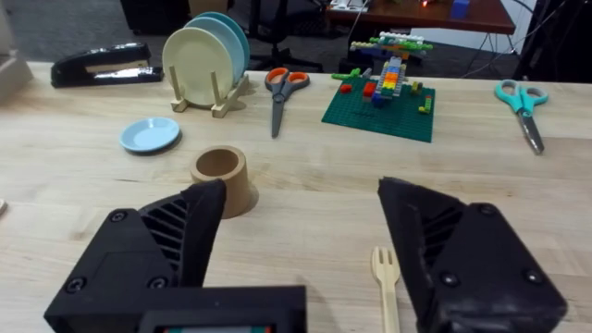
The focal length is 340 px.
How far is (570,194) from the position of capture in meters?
0.40

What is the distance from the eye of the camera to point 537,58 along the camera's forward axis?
2123mm

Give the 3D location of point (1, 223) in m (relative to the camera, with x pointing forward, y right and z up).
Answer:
(0.362, -0.320, -0.066)

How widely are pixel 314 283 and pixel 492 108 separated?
427 millimetres

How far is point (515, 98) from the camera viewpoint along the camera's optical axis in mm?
549

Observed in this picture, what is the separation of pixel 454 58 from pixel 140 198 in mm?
2768

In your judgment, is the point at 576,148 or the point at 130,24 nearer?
the point at 576,148

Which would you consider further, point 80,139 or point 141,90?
point 141,90

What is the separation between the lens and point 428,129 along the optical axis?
0.49m

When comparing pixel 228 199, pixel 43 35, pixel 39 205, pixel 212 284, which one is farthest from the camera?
pixel 43 35

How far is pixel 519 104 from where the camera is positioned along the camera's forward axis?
0.54m

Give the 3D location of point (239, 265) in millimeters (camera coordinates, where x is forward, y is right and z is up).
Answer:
(324, -58, -100)

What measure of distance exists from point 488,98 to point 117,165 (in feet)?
1.90

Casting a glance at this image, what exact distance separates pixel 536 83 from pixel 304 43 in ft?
8.45

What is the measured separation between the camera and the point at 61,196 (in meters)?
0.39

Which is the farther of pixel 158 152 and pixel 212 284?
pixel 158 152

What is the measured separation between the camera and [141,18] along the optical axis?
3.15 metres

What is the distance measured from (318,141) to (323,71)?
2.15 metres

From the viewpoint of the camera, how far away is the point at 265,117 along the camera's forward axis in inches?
20.58

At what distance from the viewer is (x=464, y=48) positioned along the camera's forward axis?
109.01 inches

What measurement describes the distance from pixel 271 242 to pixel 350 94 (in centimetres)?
31.9

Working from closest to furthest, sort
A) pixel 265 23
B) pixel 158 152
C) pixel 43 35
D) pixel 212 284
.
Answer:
pixel 212 284
pixel 158 152
pixel 265 23
pixel 43 35

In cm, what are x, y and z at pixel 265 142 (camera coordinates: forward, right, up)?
(47.3, -4.8, 2.6)
